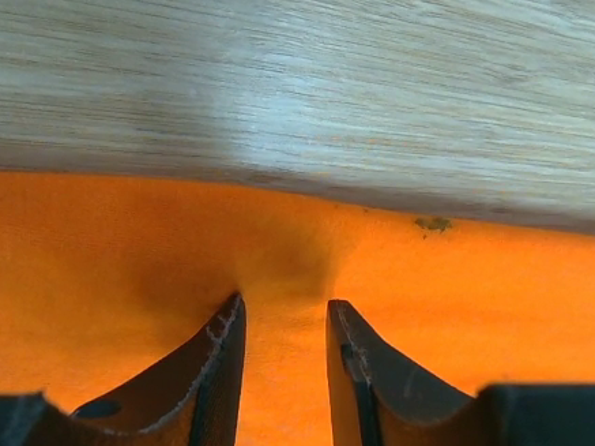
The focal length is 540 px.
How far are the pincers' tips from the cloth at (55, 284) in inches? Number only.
2.4
